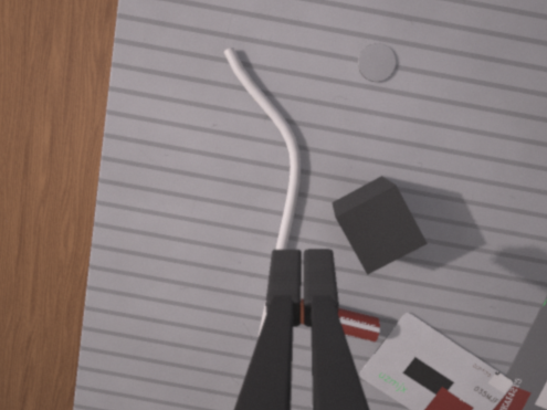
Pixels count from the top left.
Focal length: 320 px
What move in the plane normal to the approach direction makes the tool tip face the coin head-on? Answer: 1.7 inches right, 1.7 inches up
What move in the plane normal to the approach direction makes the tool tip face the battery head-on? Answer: 1.2 inches right, 3.7 inches down
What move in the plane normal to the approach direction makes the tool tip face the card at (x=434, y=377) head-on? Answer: 3.3 inches right, 5.5 inches down
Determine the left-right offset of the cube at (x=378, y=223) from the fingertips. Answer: 1.5 inches right
